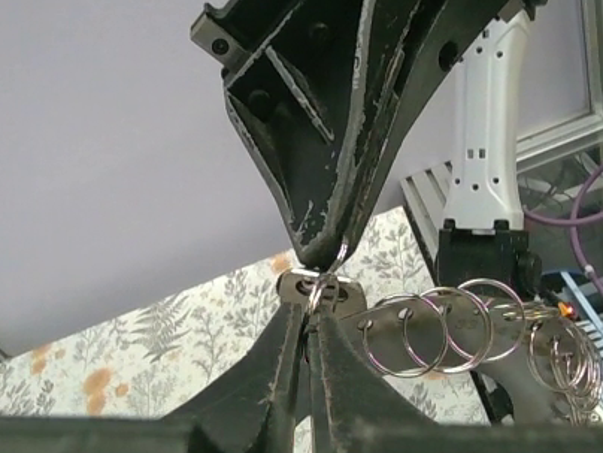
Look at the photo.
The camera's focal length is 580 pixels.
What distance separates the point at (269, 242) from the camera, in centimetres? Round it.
About 90 cm.
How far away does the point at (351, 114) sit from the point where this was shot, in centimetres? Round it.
About 16 cm.
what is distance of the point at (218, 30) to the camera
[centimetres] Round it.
About 20 cm.
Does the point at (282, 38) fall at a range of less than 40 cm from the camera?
Yes.
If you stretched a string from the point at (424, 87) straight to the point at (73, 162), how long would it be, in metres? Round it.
About 0.70 m.
